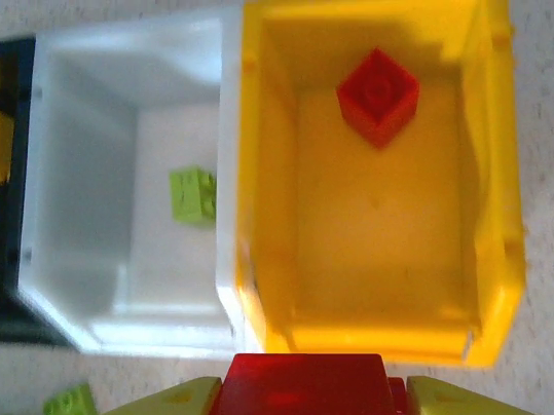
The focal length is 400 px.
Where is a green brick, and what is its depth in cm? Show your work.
Location: (191, 184)
Endpoints: (192, 167), (192, 223)
Size in pixels = 223 − 167 = 56 px
Actual size ≈ 3.3 cm
Depth = focal length × actual size / size in pixels = 400 × 3.3 / 56 = 23.6 cm
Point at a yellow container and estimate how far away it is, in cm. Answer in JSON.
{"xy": [385, 252], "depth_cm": 24.3}
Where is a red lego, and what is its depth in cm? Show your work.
Location: (379, 95)
Endpoints: (352, 73), (406, 123)
Size in pixels = √((406 − 352)² + (123 − 73)²) = 74 px
Actual size ≈ 4.3 cm
Depth = focal length × actual size / size in pixels = 400 × 4.3 / 74 = 23.2 cm
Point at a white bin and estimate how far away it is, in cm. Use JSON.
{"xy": [135, 103], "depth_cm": 28.1}
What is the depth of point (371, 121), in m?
0.211
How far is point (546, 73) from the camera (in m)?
0.236
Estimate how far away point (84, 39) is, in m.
0.214
